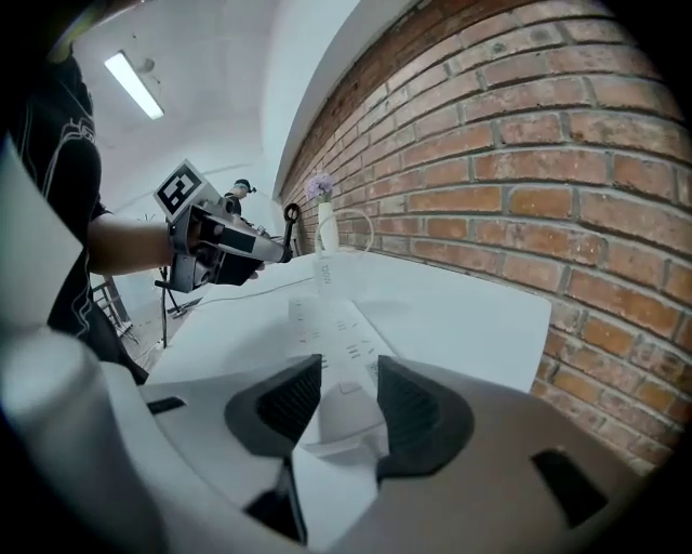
camera depth of point x=363, y=245 (centimeters) ... 66.4
point x=443, y=236 z distance from camera (centimeters) ... 34.1
farther target (point x=431, y=262, point x=297, y=210) ... point x=297, y=210
closer: point x=393, y=306 or point x=381, y=264 ... point x=393, y=306
